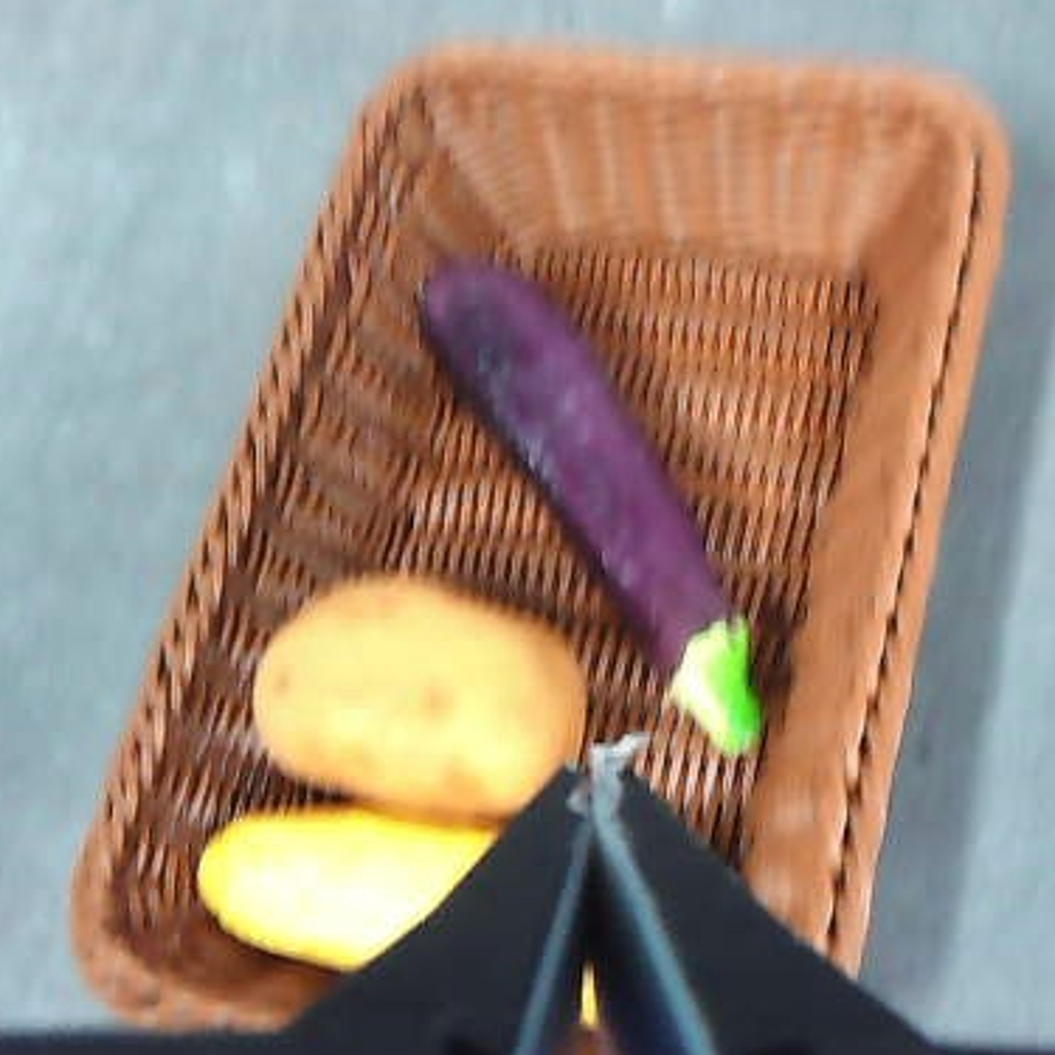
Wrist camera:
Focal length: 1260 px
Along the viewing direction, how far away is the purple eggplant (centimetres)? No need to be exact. 35 cm.
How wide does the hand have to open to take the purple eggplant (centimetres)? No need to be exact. 3 cm.
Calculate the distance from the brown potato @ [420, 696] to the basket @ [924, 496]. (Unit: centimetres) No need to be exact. 13 cm.
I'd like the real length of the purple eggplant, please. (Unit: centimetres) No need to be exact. 16 cm.
